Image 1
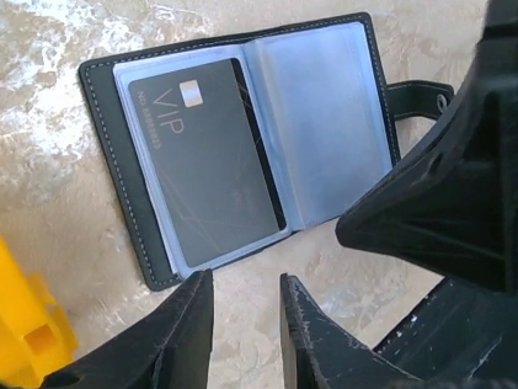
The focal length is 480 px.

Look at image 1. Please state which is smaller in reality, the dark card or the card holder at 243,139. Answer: dark card
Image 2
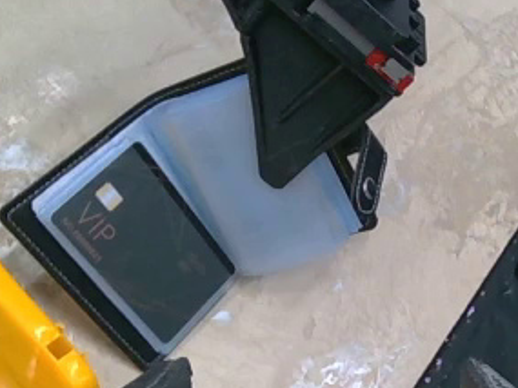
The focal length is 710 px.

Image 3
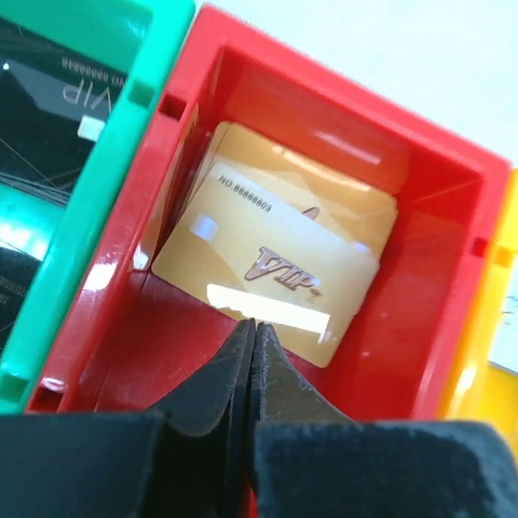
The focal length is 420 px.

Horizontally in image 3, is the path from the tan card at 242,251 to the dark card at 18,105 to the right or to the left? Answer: left
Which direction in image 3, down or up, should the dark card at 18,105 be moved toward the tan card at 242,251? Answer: down
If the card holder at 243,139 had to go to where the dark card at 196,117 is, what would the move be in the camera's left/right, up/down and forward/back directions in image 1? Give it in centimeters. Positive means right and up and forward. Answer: (-2.0, 0.8, -1.1)
